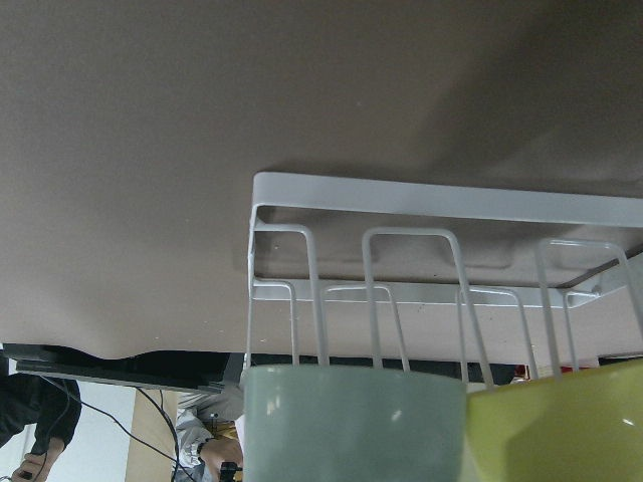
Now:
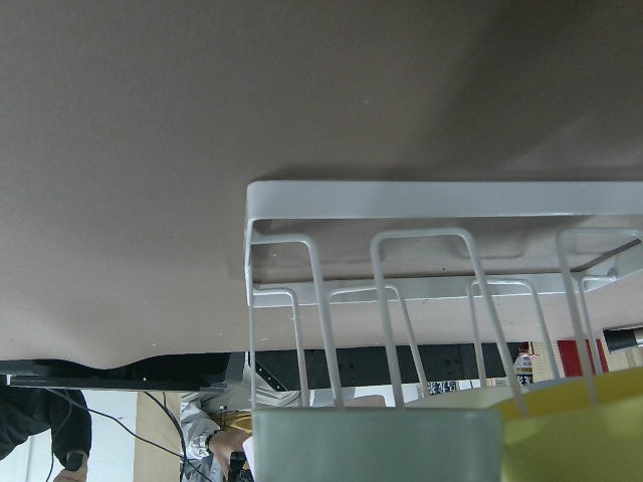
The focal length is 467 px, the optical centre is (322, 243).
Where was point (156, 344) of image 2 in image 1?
[159, 337]
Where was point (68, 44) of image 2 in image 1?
[113, 37]
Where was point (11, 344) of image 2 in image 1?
[22, 326]
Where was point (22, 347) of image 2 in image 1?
[32, 330]
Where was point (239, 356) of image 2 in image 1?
[238, 358]
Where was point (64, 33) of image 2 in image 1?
[111, 28]
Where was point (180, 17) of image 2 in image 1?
[207, 20]
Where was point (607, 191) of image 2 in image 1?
[583, 202]
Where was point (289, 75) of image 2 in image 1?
[296, 76]
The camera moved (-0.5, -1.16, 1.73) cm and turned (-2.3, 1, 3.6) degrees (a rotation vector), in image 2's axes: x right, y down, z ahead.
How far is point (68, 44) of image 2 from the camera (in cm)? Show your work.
Same point in image 1: (113, 37)
Lens distortion: small
Without the rotation = (113, 37) rotated by (2.3, -1, -3.6) degrees = (86, 27)
Disparity in x = 86 - 68 = 18 px
Pixels from centre = 86 - 322 = -236 px
Depth = (focal length * move right - pixels from centre * move ahead) / disparity = (467 * (-0.5) - (-236) * 1.73) / 18 = (-233.5 - (-408.28)) / 18 = 174.78 / 18 = 9.7 cm
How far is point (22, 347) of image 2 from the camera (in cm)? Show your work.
Same point in image 1: (32, 330)
Lens distortion: small
Without the rotation = (32, 330) rotated by (2.3, -1, -3.6) degrees = (28, 330)
Disparity in y = 330 - 347 = -17 px
Pixels from centre = 330 - 243 = 87 px
Depth = (focal length * move down - pixels from centre * move ahead) / disparity = (467 * (-1.16) - 87 * 1.73) / (-17) = (-541.72 - 150.51) / (-17) = -692.23 / (-17) = 40.7 cm
